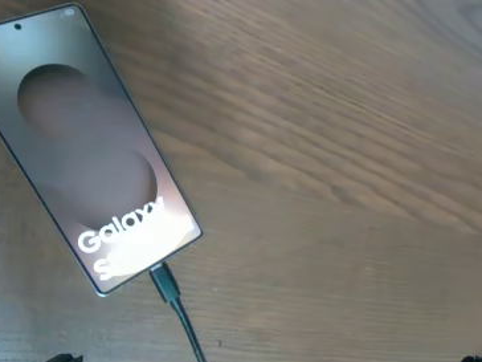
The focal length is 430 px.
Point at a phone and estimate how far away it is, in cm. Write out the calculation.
Position in the image: (32, 61)
Endpoints: (9, 20), (155, 263)
Apparent size = sqrt((155 - 9)^2 + (263 - 20)^2) = 283 px
Real size: about 16.1 cm
Distance = focal length * real size / apparent size = 430 * 16.1 / 283 = 24.5 cm
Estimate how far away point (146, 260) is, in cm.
27.4
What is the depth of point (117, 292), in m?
0.270
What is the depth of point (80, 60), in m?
0.257
